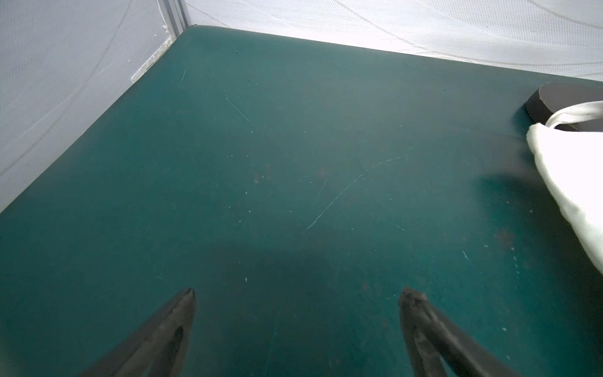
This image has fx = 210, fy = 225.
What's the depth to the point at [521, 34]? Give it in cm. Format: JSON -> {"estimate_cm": 32.3}
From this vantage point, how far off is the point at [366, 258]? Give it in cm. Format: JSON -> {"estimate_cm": 15.8}
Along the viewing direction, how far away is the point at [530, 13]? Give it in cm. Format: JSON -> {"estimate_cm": 30.5}
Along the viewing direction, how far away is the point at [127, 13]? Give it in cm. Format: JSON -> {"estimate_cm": 30.5}
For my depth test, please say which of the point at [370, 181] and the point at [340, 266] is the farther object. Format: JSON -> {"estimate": "point at [370, 181]"}
